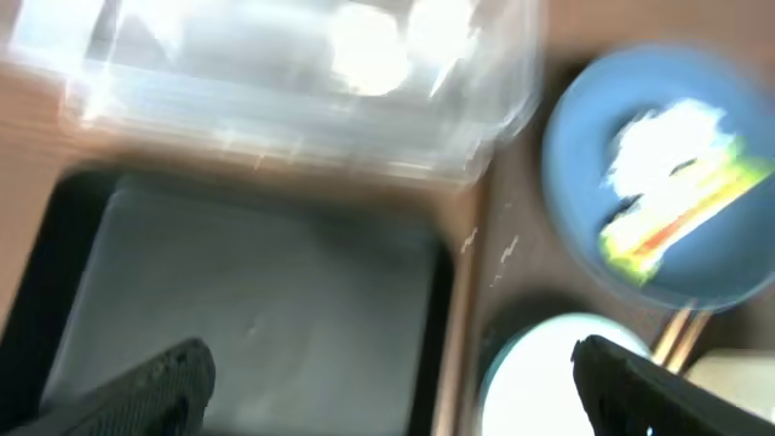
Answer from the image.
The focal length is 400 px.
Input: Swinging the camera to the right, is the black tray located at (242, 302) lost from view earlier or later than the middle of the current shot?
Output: Earlier.
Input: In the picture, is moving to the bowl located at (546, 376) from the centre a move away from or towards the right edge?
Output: Towards.
